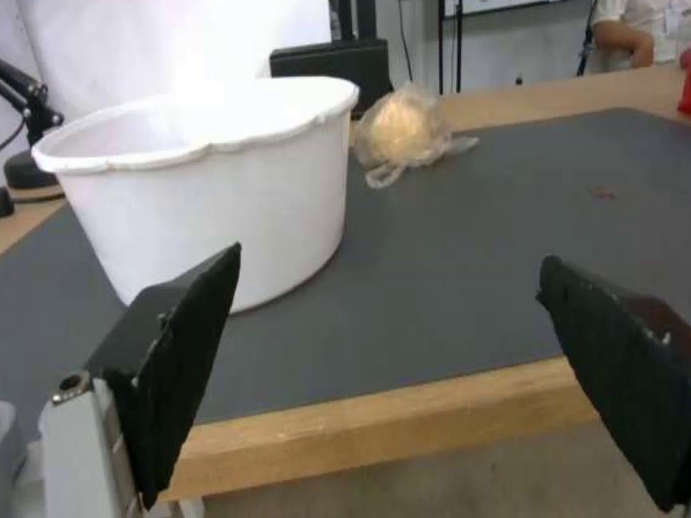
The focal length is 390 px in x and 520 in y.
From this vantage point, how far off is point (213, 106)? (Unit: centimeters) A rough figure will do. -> 41
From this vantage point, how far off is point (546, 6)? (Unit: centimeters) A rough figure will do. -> 297
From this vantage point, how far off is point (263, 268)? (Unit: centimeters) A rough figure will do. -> 26
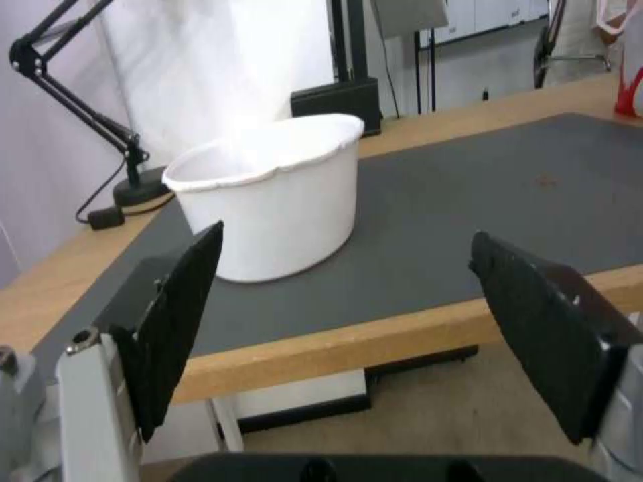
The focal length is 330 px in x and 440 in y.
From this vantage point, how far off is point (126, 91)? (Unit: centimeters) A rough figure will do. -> 82
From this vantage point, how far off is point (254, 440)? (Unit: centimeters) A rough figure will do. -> 117
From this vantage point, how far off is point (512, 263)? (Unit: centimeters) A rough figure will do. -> 10
